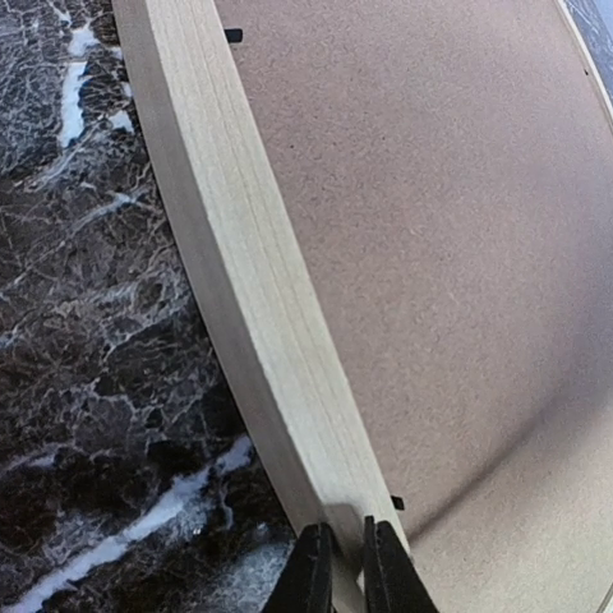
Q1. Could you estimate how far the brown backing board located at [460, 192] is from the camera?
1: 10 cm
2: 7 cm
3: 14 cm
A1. 3

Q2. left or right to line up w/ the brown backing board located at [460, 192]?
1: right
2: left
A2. 1

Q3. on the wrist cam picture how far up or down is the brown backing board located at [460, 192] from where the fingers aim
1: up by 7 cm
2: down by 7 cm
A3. 1

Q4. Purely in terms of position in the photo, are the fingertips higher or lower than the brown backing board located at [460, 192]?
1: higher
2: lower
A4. 2

